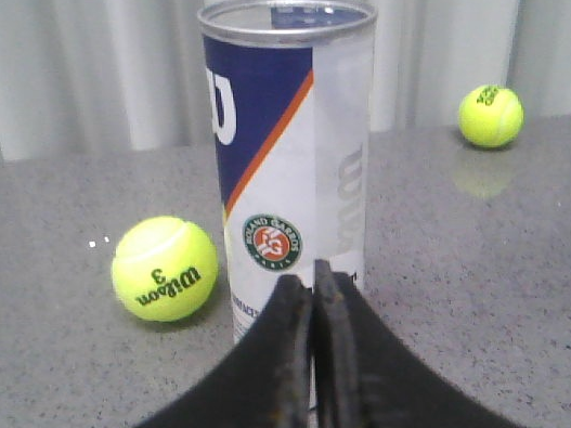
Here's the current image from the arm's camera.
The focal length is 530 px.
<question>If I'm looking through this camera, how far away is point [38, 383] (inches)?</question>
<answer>Roughly 13.1 in from the viewpoint.</answer>
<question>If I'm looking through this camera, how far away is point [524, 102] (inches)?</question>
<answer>Roughly 27.0 in from the viewpoint.</answer>
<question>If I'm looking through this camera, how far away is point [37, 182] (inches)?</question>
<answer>Roughly 21.9 in from the viewpoint.</answer>
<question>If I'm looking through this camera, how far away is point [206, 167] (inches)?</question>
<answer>Roughly 22.6 in from the viewpoint.</answer>
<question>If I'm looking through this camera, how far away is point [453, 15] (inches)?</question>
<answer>Roughly 23.9 in from the viewpoint.</answer>
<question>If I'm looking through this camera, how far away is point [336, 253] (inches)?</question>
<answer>Roughly 9.8 in from the viewpoint.</answer>
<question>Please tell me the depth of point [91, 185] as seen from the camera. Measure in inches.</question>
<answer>Roughly 21.5 in.</answer>
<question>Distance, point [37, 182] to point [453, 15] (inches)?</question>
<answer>approx 19.4 in</answer>
